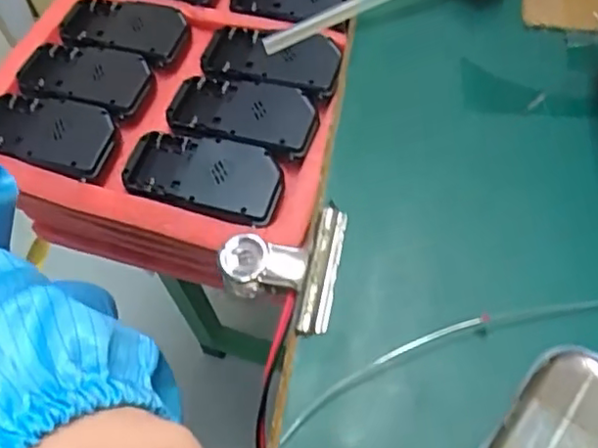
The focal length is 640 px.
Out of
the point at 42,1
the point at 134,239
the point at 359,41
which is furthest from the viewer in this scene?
the point at 42,1

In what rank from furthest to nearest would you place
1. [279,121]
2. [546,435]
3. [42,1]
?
[42,1], [279,121], [546,435]

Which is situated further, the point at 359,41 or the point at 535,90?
the point at 359,41

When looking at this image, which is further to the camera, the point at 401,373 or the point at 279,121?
the point at 279,121

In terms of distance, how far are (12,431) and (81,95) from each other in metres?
0.366

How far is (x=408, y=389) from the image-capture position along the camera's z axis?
0.222m

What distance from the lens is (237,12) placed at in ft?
1.784

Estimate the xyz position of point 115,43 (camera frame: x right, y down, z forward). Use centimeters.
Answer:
(-15.5, -15.3, 53.6)

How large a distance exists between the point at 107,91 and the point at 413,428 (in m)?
0.389

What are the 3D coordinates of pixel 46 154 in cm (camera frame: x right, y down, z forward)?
(-19.1, -5.4, 48.8)

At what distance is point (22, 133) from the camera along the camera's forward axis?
1.677 ft

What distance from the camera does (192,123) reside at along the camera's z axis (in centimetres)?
48.1

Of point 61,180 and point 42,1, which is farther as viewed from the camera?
point 42,1

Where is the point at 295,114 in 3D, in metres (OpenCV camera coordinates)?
(-0.003, -0.080, 0.461)

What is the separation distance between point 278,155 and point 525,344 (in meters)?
0.270

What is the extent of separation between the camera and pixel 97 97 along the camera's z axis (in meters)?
0.505

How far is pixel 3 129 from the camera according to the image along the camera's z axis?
51.0cm

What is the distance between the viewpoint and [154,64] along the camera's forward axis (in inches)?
20.61

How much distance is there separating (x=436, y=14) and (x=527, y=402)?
18.9 centimetres

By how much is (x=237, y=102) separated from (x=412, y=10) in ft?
0.679

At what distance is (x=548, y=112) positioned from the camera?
0.892 ft

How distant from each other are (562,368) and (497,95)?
132mm

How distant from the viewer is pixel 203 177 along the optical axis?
0.457 metres
